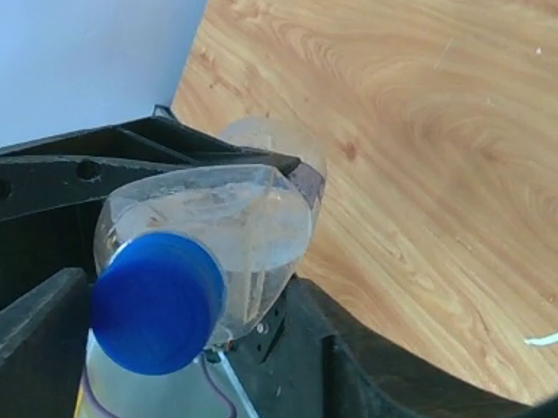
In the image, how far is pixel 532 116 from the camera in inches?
14.70

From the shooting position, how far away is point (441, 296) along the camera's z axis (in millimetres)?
411

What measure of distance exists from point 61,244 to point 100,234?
0.052 m

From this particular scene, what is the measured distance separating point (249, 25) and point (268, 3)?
3.5 centimetres

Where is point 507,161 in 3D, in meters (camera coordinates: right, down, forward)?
(0.133, -0.028, 0.383)

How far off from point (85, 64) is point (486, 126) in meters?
0.514

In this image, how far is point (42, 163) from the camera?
0.708 ft

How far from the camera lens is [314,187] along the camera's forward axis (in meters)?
0.264

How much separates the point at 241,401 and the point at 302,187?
0.384 m

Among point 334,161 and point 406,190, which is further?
point 334,161

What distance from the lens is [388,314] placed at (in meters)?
0.447

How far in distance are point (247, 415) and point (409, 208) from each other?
0.837ft

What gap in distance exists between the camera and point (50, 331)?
10.4cm

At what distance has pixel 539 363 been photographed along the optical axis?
0.352 metres

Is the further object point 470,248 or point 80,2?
point 80,2

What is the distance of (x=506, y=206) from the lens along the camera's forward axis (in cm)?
38.1

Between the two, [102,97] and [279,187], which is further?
[102,97]

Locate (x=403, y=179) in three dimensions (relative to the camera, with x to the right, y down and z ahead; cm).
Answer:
(8.5, -2.1, 44.9)

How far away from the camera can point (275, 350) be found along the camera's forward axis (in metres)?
0.545

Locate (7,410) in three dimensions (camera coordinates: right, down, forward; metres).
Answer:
(-0.038, 0.028, 0.083)

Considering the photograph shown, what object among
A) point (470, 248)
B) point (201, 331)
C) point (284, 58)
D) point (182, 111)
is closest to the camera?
point (201, 331)

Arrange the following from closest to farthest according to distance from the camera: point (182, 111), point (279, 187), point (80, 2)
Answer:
point (279, 187) → point (80, 2) → point (182, 111)

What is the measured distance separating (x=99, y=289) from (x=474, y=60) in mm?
338
